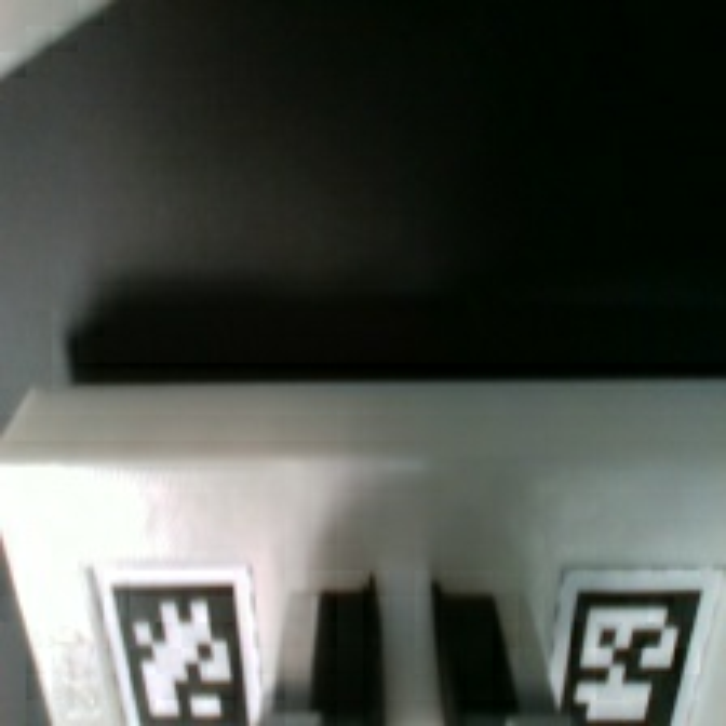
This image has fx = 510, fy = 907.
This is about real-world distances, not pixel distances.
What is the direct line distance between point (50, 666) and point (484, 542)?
approximately 0.068 m
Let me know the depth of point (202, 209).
approximately 0.081 m
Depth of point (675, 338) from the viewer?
approximately 0.086 m
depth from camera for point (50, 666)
approximately 0.080 m
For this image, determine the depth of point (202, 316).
approximately 0.087 m
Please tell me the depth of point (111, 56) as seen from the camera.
approximately 0.074 m
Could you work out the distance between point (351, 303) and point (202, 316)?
approximately 0.026 m
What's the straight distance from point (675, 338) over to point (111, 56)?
approximately 0.092 m
